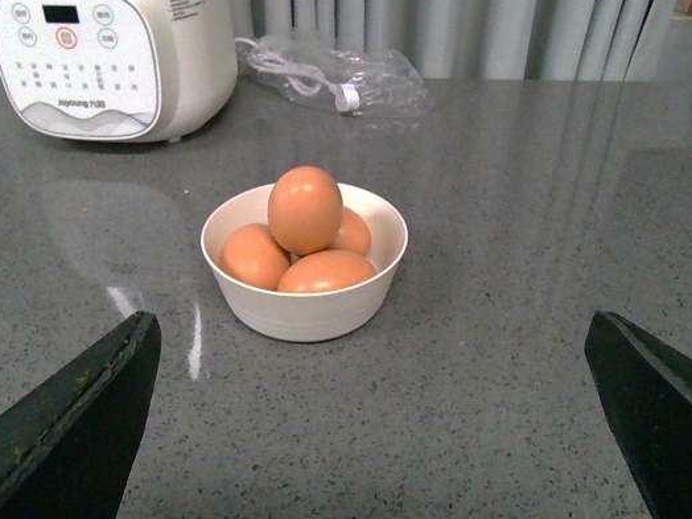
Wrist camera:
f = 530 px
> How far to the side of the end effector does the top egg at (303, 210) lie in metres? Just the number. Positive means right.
-0.018
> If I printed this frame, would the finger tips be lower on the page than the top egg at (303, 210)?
yes
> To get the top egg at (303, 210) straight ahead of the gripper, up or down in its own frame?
down
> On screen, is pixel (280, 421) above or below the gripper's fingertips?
below
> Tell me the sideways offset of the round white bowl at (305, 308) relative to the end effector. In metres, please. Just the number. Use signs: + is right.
-0.016
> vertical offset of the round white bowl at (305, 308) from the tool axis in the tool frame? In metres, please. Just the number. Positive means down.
0.107
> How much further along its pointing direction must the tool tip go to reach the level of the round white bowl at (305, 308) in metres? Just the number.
0.129
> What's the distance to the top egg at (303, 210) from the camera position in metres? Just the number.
0.282
